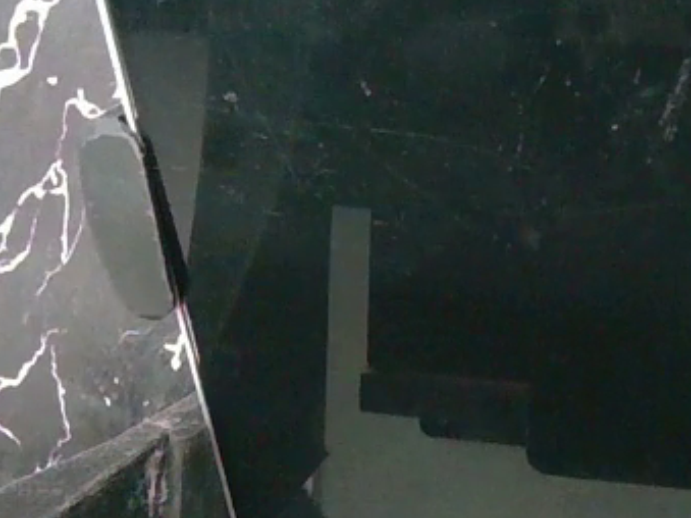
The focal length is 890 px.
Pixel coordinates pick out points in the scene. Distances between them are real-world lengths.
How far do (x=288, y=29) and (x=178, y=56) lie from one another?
1.2 centimetres

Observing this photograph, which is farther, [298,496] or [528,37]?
[298,496]

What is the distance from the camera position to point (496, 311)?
103 mm

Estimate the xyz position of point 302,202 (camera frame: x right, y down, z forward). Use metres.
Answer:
(-0.004, -0.006, 0.103)

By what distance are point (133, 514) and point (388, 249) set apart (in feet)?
0.13

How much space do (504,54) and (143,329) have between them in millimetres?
282

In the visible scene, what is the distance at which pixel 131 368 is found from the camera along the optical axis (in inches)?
13.89

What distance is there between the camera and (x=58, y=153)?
380 millimetres

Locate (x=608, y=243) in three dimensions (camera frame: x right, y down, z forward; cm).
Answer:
(2.9, -0.2, 9.6)

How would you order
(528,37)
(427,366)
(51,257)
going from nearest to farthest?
(528,37), (427,366), (51,257)

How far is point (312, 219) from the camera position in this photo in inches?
4.06

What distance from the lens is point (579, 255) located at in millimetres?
97

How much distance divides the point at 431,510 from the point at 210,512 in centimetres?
3.0

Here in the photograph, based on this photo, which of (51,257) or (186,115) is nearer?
(186,115)

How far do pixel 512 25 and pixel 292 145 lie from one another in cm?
2.8

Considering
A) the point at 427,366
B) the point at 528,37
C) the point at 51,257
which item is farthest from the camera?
the point at 51,257

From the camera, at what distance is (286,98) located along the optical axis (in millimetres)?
98

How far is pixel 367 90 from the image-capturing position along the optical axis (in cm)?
9.5

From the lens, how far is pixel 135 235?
0.361ft

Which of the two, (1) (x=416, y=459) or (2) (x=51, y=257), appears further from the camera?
(2) (x=51, y=257)

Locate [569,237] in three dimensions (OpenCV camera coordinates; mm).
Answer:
(25, -2, 96)

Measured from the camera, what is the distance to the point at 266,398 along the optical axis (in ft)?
0.38

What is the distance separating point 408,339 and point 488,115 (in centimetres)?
3.0
